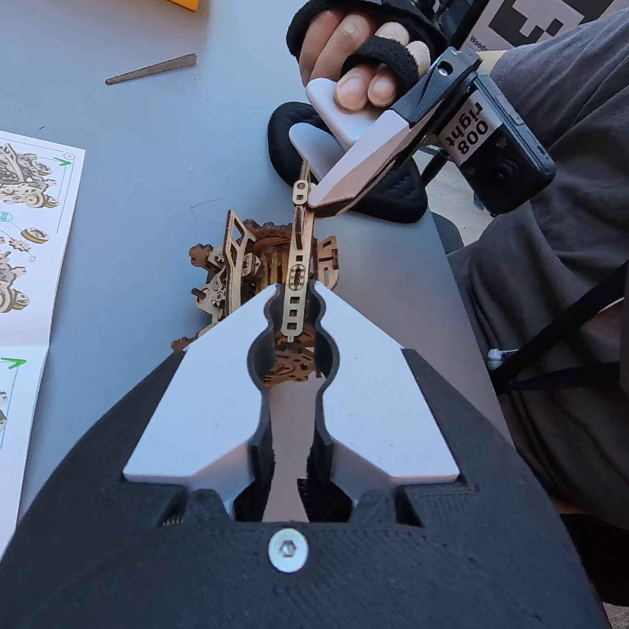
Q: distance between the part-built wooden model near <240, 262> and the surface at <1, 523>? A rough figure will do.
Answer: Taking depth into account, the part-built wooden model near <240, 262> and the surface at <1, 523> are 0.15 meters apart.
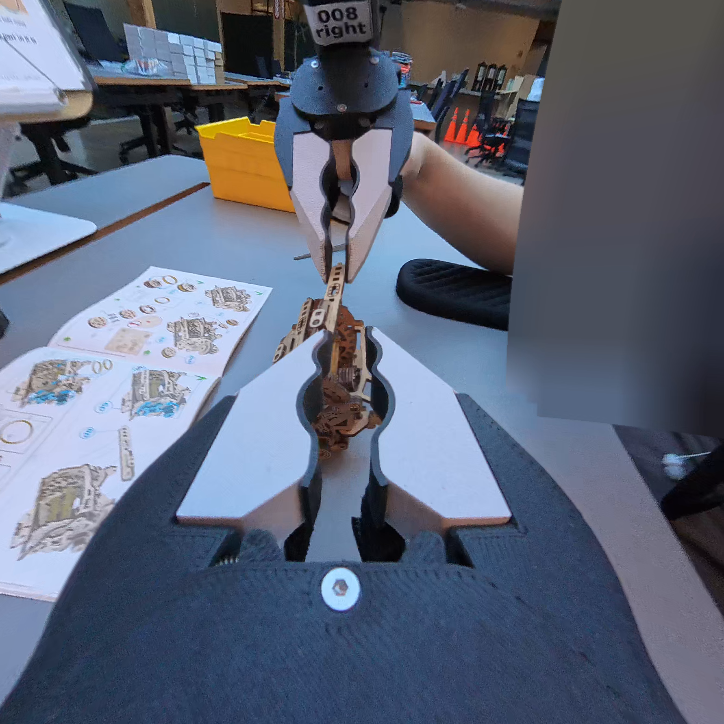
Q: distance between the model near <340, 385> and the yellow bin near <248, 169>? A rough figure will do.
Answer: Taking depth into account, the model near <340, 385> and the yellow bin near <248, 169> are 0.50 meters apart.
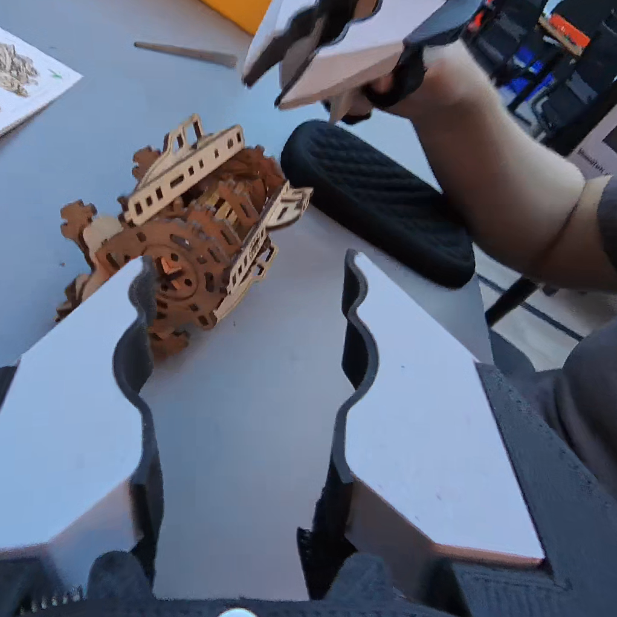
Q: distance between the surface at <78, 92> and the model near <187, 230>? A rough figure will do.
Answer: Taking depth into account, the surface at <78, 92> and the model near <187, 230> are 0.20 meters apart.
